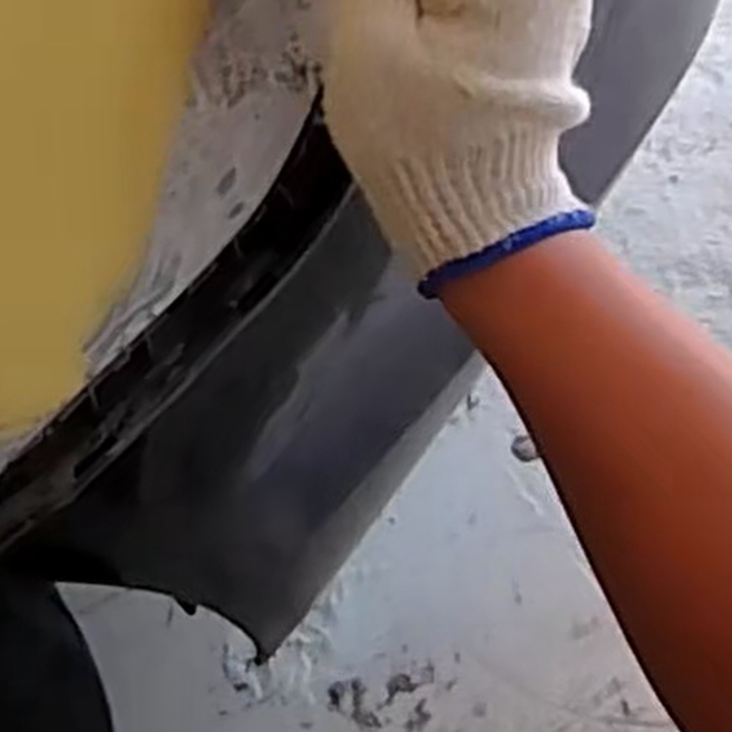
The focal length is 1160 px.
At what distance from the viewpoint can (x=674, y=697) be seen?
393 mm

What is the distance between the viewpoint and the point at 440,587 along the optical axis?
109.4cm

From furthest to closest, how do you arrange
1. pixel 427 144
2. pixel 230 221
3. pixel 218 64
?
pixel 230 221 > pixel 218 64 > pixel 427 144

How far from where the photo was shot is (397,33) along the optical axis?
1.205 feet

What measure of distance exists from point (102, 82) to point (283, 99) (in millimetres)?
93

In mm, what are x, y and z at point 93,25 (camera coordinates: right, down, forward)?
(-91, -112, 393)

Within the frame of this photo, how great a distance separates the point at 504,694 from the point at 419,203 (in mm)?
736

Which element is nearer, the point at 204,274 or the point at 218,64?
the point at 218,64

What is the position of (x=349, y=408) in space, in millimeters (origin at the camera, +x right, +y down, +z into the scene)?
(-9, 24, 621)

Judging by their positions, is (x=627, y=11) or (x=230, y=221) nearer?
(x=230, y=221)

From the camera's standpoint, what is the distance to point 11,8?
0.369 m

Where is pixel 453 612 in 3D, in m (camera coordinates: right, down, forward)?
(0.082, 0.233, 1.079)

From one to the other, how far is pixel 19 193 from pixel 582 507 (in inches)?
8.85

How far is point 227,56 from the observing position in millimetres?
447

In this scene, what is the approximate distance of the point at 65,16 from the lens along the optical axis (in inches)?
15.12

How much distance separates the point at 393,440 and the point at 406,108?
13.49 inches

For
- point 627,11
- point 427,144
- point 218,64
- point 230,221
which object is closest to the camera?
point 427,144

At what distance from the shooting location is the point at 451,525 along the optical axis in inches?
44.54

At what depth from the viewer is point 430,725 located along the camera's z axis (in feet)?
3.320

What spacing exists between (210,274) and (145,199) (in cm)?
6.8

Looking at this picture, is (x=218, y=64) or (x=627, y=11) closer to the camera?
(x=218, y=64)

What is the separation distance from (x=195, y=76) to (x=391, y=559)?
2.444ft

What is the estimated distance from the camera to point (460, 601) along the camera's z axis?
108.5 cm
